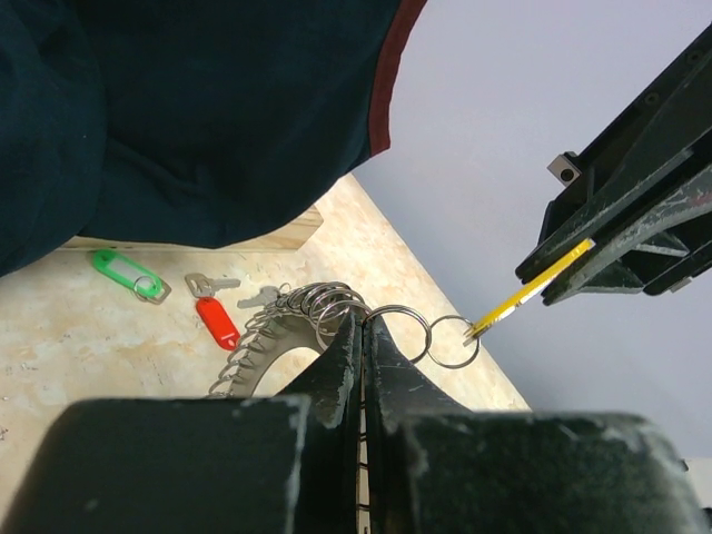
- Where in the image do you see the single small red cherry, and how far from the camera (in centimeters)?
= Single small red cherry not visible.
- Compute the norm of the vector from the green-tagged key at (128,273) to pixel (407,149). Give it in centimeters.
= 59.4
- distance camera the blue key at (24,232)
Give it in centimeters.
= Blue key not visible.
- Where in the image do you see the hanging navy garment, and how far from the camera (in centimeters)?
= (200,111), 26.6 centimetres
